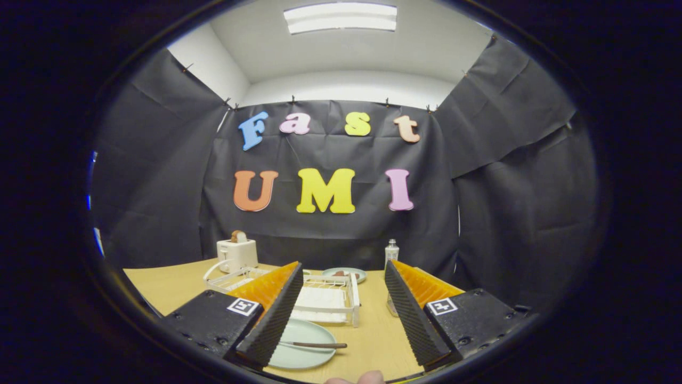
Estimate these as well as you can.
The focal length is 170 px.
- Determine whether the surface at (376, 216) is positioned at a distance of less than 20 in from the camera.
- nope
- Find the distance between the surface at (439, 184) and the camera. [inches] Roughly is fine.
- That's 42 in.
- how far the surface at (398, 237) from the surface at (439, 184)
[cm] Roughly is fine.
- About 50 cm apart.
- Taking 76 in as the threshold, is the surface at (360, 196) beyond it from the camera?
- nope
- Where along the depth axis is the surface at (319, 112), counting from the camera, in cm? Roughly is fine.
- 117 cm.
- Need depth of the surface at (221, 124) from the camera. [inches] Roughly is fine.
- Approximately 38 in.
